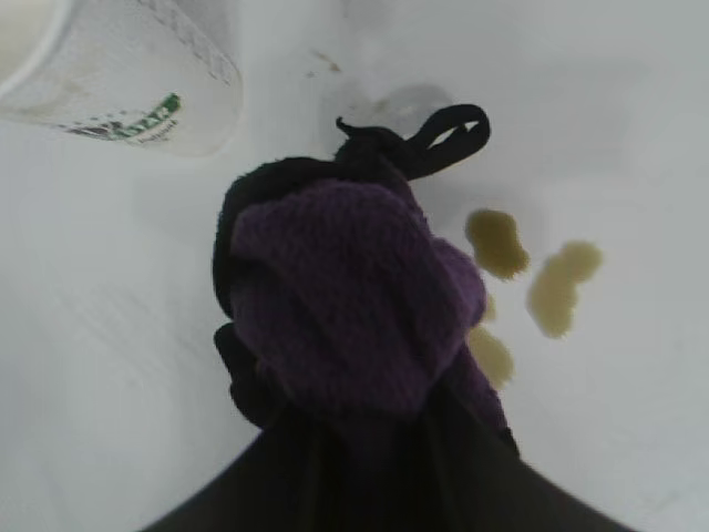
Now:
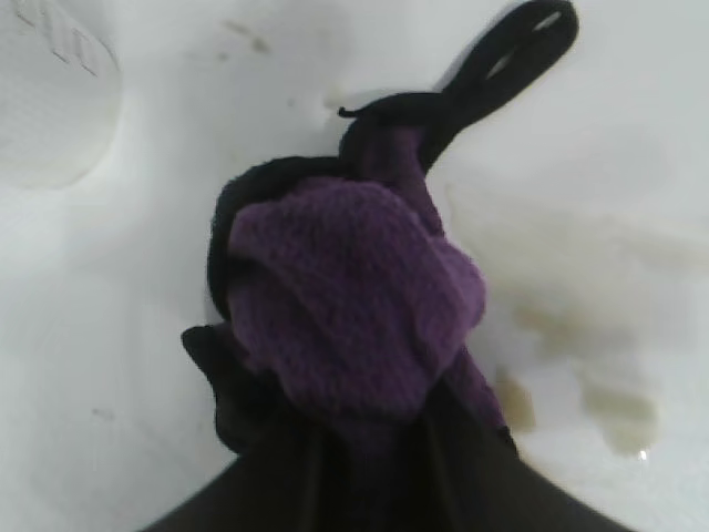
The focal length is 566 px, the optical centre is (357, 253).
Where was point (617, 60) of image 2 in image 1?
[568, 90]
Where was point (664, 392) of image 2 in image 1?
[575, 307]
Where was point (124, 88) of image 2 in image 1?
[244, 92]
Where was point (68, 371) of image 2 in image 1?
[201, 275]
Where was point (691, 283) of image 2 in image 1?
[601, 239]
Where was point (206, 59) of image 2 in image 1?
[299, 76]
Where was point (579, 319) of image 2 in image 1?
[527, 258]
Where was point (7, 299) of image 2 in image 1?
[163, 227]
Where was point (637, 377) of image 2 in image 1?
[560, 296]
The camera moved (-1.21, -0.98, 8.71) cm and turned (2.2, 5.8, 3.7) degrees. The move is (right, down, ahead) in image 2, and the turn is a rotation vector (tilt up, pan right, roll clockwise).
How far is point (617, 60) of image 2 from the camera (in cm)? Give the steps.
Match in image 1: (568, 90)
Lens distortion: small
With the camera's turn undone = (568, 90) rotated by (-2.2, -5.8, -3.7) degrees = (493, 107)
Parallax in x = 493 - 617 = -124 px
Pixels from centre = 493 - 357 = 136 px
Depth = (focal length * move right - pixels from centre * move ahead) / parallax = (566 * (-1.21) - 136 * 8.71) / (-124) = (-684.86 - 1184.56) / (-124) = -1869.42 / (-124) = 15.1 cm
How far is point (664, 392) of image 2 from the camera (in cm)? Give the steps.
Match in image 1: (575, 307)
Lens distortion: small
With the camera's turn undone = (575, 307) rotated by (-2.2, -5.8, -3.7) degrees = (516, 315)
Parallax in x = 516 - 664 = -148 px
Pixels from centre = 516 - 357 = 159 px
Depth = (focal length * move right - pixels from centre * move ahead) / parallax = (566 * (-1.21) - 159 * 8.71) / (-148) = (-684.86 - 1384.89) / (-148) = -2069.75 / (-148) = 14.0 cm
